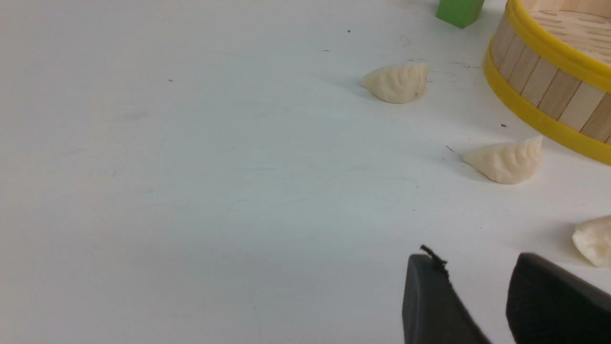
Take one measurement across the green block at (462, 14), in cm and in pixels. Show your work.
True span ≈ 4.4 cm
Edge pixels: (436, 14), (479, 14)
Span in the image = 479 - 436 = 43 px
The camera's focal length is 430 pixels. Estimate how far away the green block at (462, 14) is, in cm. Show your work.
Depth = focal length × true span / span in the image = 430 × 4.4 / 43 = 44.0 cm
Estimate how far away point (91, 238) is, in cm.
23.1
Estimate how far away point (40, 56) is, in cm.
35.0
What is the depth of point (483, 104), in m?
0.36
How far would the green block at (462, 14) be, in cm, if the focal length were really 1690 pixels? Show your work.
Depth = focal length × true span / span in the image = 1690 × 4.4 / 43 = 172.9 cm
